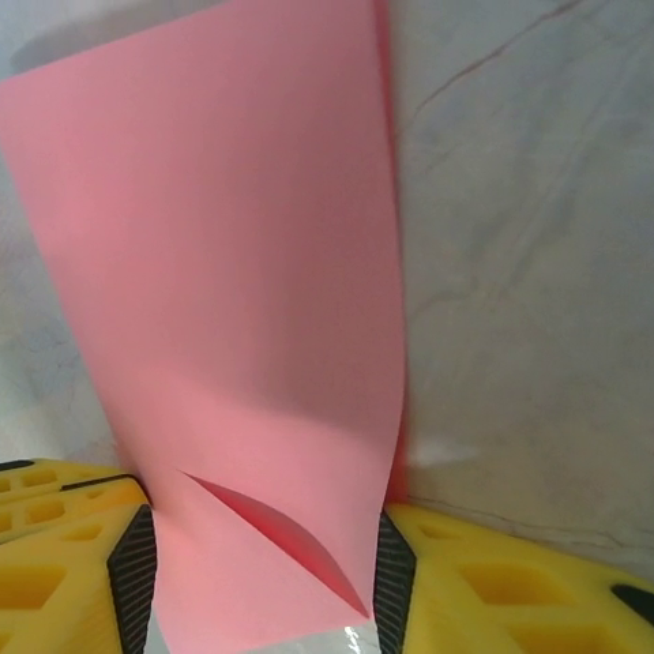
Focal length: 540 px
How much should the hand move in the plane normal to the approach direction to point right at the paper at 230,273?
5 millimetres to the left, 39 millimetres up

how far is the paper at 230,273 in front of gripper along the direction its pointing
24 millimetres

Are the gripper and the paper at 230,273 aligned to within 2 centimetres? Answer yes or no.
no

